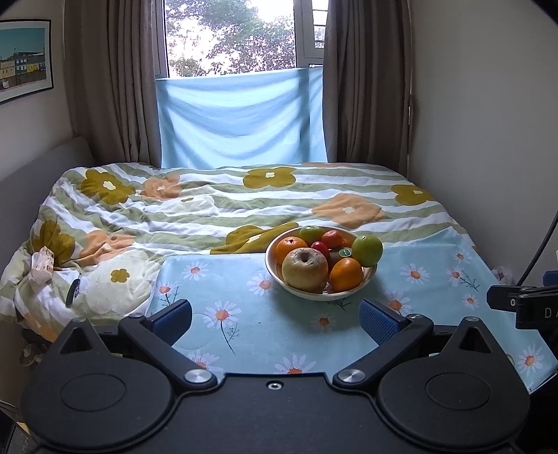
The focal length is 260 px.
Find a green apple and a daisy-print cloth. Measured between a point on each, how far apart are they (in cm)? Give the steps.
Green apple: pixel (367, 250), depth ≈ 41.2 cm
Daisy-print cloth: pixel (244, 314), depth ≈ 40.2 cm
Gap in the image plane ≈ 22.6 cm
Depth gap = 41.2 − 40.2 = 1.0 cm
Total distance = √(gap in the image plane² + depth gap²) = √(22.6² + 1.0²) = 22.6 cm
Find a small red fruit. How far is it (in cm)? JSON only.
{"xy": [320, 247], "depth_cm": 45.0}
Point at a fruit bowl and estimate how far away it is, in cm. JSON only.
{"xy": [346, 276], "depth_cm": 39.4}
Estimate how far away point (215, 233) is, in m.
0.94
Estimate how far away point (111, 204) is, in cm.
106.8
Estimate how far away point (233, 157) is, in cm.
168.4
